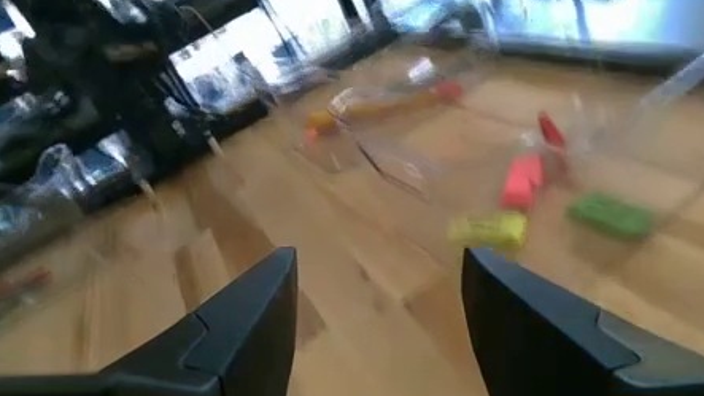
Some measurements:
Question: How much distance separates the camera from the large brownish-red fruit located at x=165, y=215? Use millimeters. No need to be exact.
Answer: not in this picture

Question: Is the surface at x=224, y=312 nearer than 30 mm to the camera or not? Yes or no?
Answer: no

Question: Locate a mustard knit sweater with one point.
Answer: can't see any mustard knit sweater

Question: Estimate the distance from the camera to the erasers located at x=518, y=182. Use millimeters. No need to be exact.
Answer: 371

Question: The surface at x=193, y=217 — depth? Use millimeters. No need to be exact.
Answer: 558

